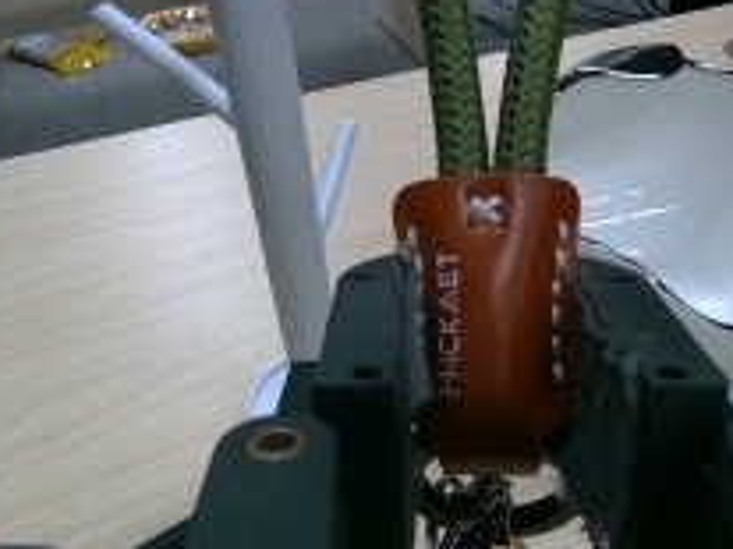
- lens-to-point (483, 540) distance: 92 millimeters
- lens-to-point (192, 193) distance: 452 millimeters
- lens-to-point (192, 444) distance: 309 millimeters
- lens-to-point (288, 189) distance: 226 millimeters
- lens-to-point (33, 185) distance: 468 millimeters
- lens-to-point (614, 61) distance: 271 millimeters
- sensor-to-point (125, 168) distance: 478 millimeters
